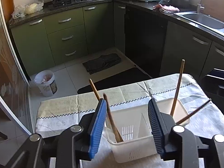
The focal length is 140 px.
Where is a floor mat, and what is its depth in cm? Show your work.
Position in the image: (103, 60)
Edges: (86, 69), (119, 55)
Apparent size = √((119 - 86)² + (69 - 55)²) = 36 px
True size ≈ 48.4 cm
Distance from the camera = focal length × true size / apparent size = 140 × 48.4 / 36 = 188.2 cm
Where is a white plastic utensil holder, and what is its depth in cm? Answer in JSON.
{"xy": [139, 138], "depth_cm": 18.9}
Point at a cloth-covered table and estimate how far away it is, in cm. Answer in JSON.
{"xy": [64, 106], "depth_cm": 41.6}
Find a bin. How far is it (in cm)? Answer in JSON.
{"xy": [46, 83], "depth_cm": 124.3}
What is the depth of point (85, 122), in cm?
8.8
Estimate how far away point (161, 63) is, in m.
1.289
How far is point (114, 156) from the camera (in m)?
0.244
